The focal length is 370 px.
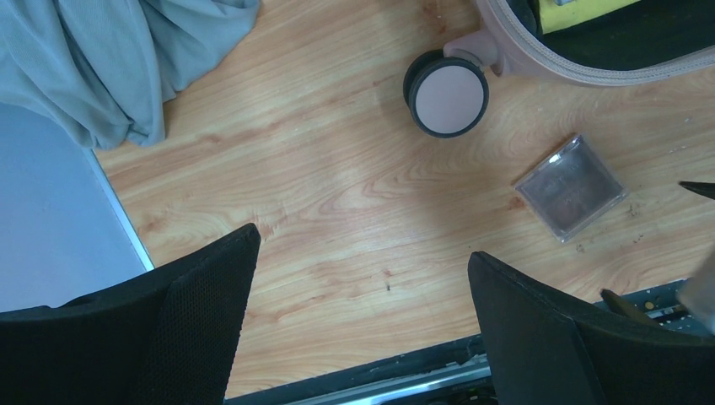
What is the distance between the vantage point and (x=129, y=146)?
327mm

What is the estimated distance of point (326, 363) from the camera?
37.2cm

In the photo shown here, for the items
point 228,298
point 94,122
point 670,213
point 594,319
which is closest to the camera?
point 594,319

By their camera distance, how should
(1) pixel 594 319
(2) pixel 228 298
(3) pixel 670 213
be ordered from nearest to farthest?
(1) pixel 594 319, (2) pixel 228 298, (3) pixel 670 213

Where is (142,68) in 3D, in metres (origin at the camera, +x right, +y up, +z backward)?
(-0.164, 0.102, -0.267)

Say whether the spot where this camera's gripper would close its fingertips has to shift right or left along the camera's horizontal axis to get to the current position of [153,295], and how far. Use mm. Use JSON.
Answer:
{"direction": "left", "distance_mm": 47}

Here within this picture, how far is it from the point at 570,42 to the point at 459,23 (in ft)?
0.27

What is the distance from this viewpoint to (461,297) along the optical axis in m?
0.34

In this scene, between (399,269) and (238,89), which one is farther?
(399,269)

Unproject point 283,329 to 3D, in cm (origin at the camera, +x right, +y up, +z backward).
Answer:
(-8.1, -12.4, -36.5)

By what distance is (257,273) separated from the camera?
0.35 metres

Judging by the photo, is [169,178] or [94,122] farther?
[169,178]

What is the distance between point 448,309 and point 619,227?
0.17m

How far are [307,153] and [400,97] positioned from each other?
0.09m

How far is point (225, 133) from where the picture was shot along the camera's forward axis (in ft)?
1.04

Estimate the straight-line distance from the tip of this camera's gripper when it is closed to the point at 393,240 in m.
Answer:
0.19

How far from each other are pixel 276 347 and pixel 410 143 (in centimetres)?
24.3

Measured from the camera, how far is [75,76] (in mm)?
247

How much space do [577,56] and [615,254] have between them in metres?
0.19

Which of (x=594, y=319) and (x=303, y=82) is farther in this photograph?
(x=303, y=82)

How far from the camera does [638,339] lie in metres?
0.06

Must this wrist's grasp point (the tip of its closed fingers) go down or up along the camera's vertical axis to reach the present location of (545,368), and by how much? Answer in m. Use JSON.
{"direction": "down", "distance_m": 0.020}

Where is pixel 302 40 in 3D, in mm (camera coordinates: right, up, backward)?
(-50, 134, -293)

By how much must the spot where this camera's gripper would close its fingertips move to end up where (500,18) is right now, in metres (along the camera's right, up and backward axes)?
(0.068, 0.111, -0.029)

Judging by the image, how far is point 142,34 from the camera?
0.25 meters

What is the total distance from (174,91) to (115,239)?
0.16 meters

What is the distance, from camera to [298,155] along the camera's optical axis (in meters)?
0.32
